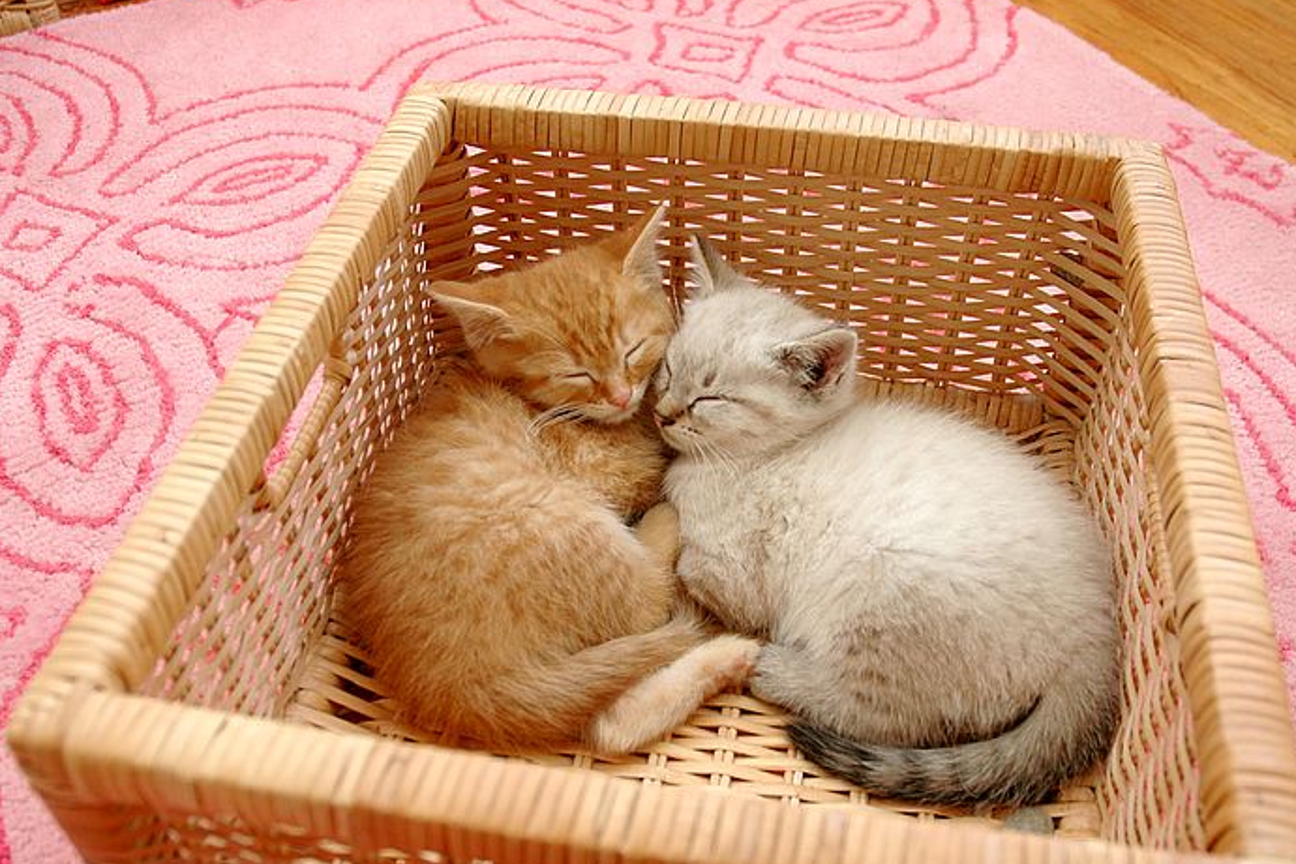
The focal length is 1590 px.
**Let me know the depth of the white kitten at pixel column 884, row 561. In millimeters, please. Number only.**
520

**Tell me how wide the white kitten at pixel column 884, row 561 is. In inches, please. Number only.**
4.5

